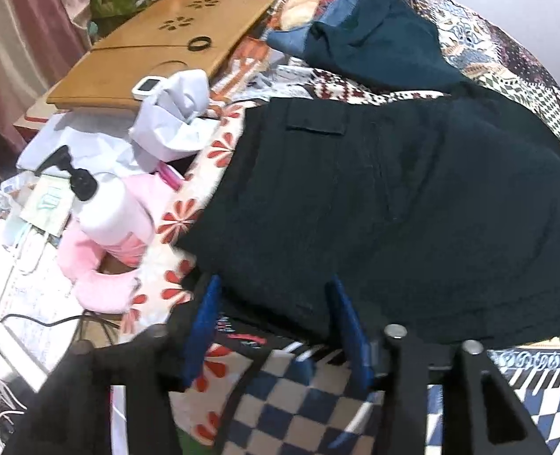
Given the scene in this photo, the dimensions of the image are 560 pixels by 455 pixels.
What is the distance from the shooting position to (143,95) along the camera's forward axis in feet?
0.980

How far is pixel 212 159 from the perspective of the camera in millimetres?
219

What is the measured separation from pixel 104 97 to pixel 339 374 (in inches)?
17.61

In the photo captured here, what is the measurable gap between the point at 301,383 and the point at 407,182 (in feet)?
0.429

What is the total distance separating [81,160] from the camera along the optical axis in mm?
361

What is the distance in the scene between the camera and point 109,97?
316mm

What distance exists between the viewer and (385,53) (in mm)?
314

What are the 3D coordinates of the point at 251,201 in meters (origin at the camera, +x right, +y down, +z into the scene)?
(-0.018, -0.016, 0.168)

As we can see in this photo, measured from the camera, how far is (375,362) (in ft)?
0.227

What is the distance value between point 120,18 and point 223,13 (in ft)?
3.738

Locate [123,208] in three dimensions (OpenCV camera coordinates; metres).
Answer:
(-0.156, -0.017, 0.238)

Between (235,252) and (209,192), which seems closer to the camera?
(235,252)

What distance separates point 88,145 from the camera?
37.2 centimetres

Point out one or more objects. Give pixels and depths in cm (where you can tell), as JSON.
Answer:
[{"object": "black pants", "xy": [385, 209], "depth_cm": 15.0}, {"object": "patterned bedspread", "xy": [540, 368]}]

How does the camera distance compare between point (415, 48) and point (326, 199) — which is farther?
point (415, 48)

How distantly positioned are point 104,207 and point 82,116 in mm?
329

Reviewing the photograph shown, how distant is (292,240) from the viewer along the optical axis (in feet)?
0.489

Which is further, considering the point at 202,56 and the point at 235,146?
the point at 202,56
